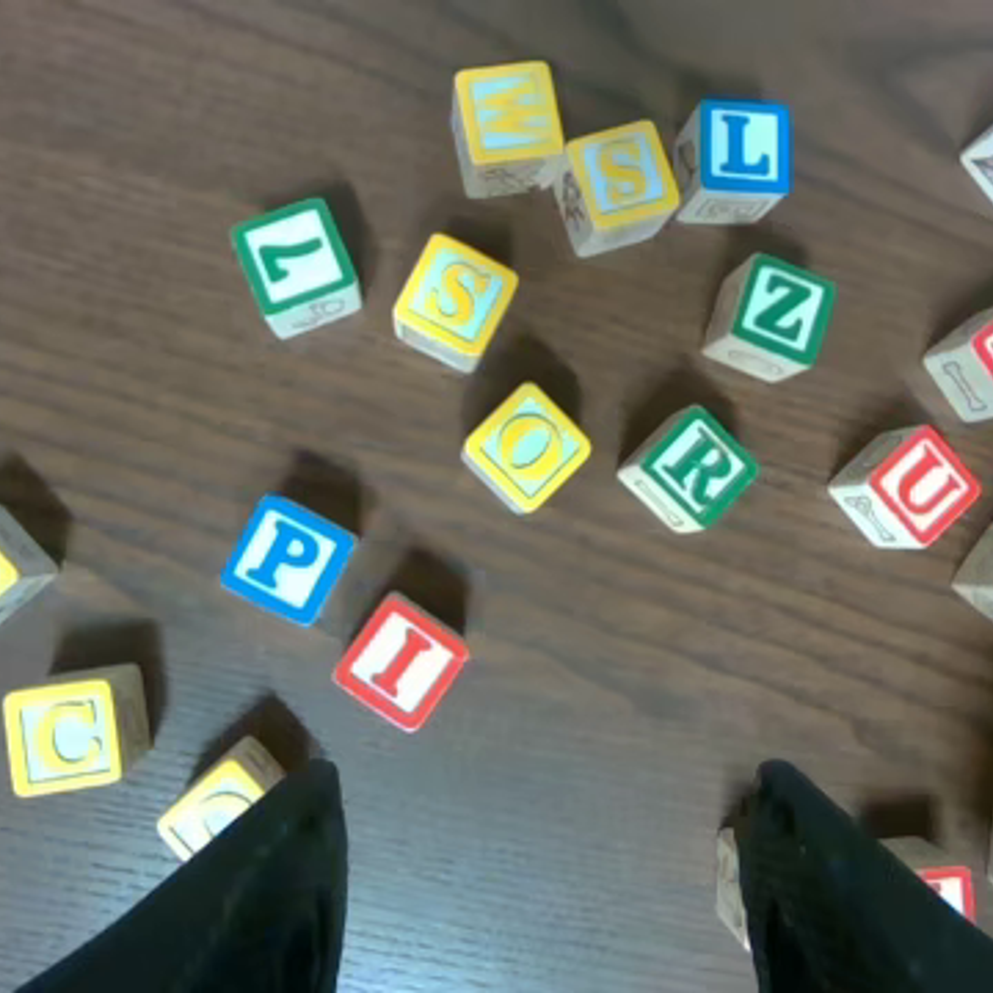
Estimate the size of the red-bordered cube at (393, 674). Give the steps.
True span ≈ 3.2 cm
Opposite edges: (370, 708), (434, 618)
Span in the image = √((434 − 370)² + (708 − 618)²) = 110 px
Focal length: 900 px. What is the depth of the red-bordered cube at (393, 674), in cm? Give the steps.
Distance = focal length × true span ÷ span in the image = 900 × 3.2 ÷ 110 = 26.2 cm
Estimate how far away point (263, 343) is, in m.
0.294
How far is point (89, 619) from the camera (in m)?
0.283
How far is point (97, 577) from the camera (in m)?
0.284
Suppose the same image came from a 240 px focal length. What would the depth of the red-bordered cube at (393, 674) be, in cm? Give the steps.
Distance = focal length × true span ÷ span in the image = 240 × 3.2 ÷ 110 = 7.0 cm
